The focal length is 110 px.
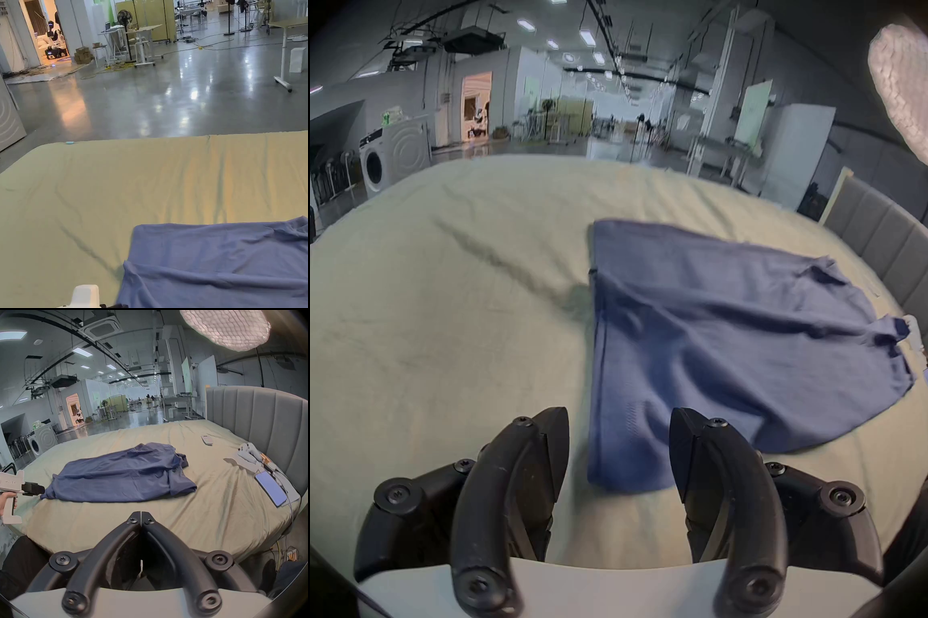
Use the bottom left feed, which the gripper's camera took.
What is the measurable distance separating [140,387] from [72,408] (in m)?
4.73

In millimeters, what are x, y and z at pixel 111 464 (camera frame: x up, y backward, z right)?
(-2, -511, -196)

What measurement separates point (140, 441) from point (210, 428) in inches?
21.78

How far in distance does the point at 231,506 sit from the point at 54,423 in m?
8.76

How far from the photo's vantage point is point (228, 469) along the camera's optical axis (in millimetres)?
398

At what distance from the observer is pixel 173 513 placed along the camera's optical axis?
28.0cm

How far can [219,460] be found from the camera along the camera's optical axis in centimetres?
45.6

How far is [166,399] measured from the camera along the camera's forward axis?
2820 millimetres

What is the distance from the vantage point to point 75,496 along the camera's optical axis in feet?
1.13

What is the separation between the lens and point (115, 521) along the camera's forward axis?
26.8 cm

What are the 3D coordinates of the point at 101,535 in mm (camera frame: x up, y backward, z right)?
(-183, -229, -129)

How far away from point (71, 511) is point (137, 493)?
23.8 cm

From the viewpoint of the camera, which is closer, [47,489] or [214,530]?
[214,530]

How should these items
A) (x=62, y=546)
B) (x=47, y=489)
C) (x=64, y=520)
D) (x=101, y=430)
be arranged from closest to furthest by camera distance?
(x=62, y=546) → (x=64, y=520) → (x=47, y=489) → (x=101, y=430)

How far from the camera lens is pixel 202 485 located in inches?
13.94

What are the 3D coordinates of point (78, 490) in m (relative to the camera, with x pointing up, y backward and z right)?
(-0.104, -0.372, -0.292)

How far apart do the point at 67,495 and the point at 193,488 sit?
46.0cm

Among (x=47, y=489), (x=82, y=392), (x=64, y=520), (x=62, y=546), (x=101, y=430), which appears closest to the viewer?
(x=62, y=546)

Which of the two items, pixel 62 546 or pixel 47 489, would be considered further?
pixel 47 489

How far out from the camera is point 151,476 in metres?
0.41

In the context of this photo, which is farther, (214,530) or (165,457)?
(165,457)

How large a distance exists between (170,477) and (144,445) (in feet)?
0.86

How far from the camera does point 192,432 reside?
0.78 metres
